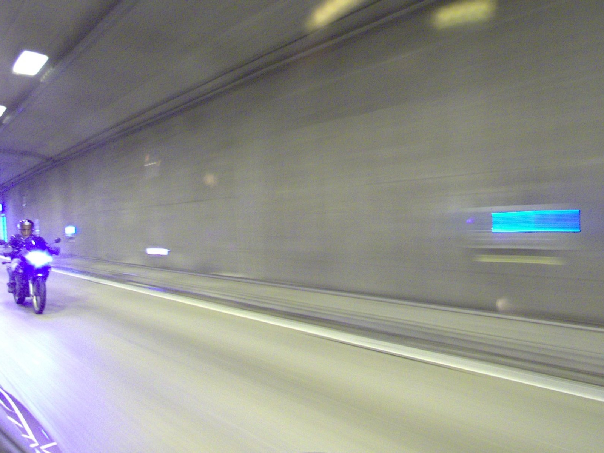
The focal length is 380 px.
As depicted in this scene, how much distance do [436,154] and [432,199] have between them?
0.68m

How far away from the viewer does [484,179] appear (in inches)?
210

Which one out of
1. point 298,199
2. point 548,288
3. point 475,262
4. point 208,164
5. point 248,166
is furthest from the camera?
point 208,164

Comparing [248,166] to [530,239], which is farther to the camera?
[248,166]

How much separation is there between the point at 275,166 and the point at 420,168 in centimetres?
343

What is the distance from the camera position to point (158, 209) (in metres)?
12.3

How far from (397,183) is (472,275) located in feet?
6.13

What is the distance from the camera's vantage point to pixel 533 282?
196 inches

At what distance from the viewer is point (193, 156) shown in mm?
10684

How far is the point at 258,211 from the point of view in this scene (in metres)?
8.83

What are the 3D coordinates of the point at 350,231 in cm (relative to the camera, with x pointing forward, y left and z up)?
(703, -91, -10)

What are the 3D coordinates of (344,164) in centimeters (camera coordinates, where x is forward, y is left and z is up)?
(703, -81, 112)

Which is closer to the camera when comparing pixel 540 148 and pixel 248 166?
pixel 540 148

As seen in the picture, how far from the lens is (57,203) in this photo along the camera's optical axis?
20.5 m

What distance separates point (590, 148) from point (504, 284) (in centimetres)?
200

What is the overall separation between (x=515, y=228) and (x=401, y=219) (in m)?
1.77

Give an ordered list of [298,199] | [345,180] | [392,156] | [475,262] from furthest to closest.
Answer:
1. [298,199]
2. [345,180]
3. [392,156]
4. [475,262]

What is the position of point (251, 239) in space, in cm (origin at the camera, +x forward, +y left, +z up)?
(905, 120, -30)

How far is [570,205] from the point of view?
4658mm

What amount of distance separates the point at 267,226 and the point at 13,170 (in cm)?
2284

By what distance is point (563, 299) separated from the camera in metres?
4.70

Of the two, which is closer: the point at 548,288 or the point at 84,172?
the point at 548,288

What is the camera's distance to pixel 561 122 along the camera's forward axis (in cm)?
469
